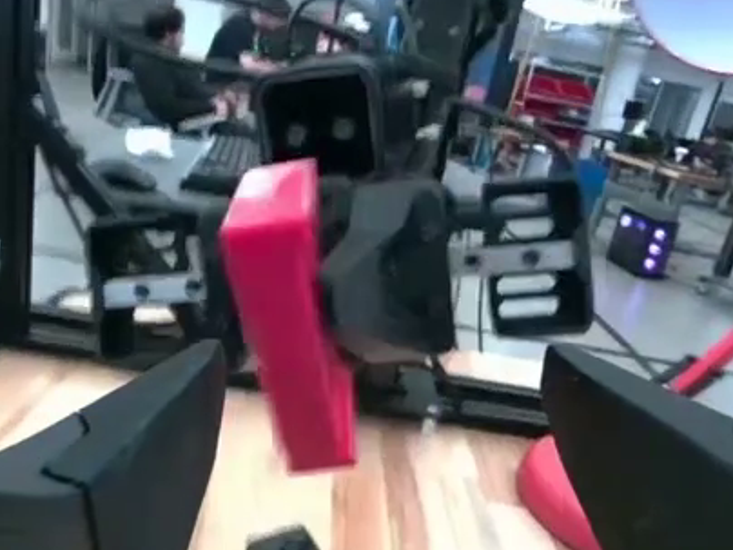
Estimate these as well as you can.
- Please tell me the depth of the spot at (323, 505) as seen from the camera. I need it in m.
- about 0.451 m
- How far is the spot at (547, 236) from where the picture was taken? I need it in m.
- about 0.215 m
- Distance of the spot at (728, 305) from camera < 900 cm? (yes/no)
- yes
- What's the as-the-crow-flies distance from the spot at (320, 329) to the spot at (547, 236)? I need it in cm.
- about 11.9 cm
